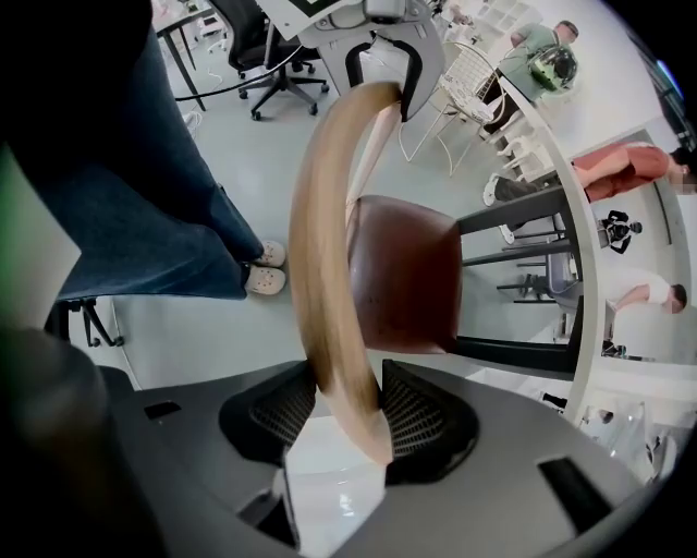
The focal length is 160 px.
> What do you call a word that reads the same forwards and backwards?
A palindrome
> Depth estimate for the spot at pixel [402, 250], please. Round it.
Looks like 36 cm.
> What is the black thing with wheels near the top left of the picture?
It is a black office chair on casters.
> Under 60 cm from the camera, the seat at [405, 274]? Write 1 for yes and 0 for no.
1
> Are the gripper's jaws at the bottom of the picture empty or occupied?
Occupied
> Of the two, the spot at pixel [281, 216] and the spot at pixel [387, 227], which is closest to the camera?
Should be the spot at pixel [387, 227].
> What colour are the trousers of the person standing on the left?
Dark blue
